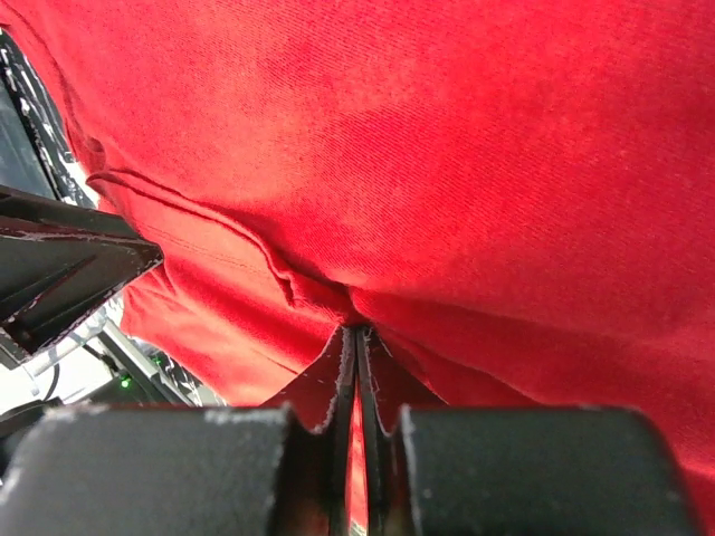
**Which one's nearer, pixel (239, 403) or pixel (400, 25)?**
Pixel (400, 25)

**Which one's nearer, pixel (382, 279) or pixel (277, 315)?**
Pixel (382, 279)

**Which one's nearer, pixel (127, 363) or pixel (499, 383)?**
Pixel (499, 383)

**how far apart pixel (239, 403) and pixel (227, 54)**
19.5 cm

